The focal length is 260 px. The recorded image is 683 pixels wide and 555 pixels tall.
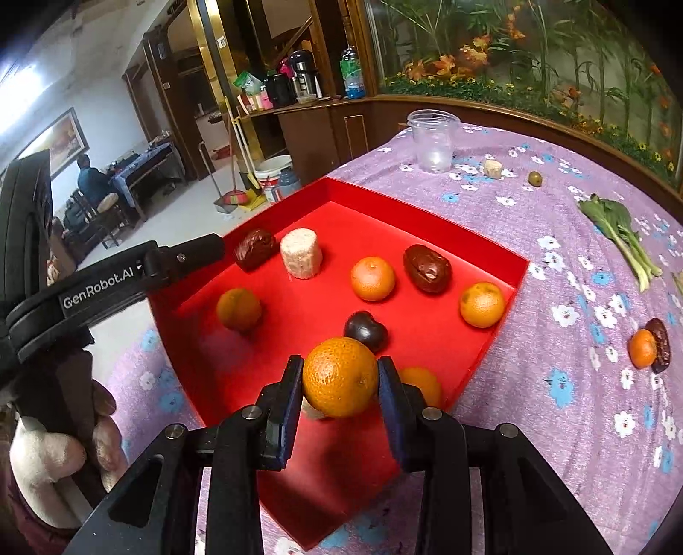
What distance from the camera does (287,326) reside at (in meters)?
0.197

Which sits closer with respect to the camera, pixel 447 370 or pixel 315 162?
pixel 447 370

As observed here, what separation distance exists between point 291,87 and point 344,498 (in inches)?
72.40

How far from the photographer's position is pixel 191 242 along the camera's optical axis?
0.138 m

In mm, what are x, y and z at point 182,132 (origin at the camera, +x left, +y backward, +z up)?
(2025, -2484, 2112)

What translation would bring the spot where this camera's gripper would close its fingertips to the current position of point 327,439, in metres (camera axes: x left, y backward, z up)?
(0.007, -0.010, -0.050)

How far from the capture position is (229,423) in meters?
0.069

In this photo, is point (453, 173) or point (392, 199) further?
point (453, 173)

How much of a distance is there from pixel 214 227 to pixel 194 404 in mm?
2117

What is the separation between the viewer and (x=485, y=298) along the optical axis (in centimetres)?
15.3

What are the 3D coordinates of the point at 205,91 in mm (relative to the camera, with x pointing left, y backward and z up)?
(2281, -3085, 3522)

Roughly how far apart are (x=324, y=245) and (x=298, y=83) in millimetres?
1679

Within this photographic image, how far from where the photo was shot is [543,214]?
241 millimetres

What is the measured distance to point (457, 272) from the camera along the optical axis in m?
0.205

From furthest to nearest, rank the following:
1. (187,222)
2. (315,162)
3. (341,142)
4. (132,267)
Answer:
(187,222), (315,162), (341,142), (132,267)

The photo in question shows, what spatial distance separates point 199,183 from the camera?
2880mm

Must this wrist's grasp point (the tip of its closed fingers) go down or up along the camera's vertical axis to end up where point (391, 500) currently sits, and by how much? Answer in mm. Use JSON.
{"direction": "down", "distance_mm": 78}

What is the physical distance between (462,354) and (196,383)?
7.37 inches

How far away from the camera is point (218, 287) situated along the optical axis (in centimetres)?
23.4

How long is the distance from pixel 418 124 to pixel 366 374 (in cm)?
34.2

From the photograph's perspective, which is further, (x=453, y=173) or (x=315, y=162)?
(x=315, y=162)

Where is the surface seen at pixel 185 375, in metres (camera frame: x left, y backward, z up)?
(0.104, -0.152, -0.056)

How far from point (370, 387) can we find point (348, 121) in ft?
4.880

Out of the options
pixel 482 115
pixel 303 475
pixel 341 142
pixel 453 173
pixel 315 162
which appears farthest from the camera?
pixel 315 162

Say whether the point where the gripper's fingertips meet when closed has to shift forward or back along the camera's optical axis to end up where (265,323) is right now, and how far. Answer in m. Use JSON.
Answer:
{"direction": "forward", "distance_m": 0.072}

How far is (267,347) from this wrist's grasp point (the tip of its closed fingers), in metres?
0.078

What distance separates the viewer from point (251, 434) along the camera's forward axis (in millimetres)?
68
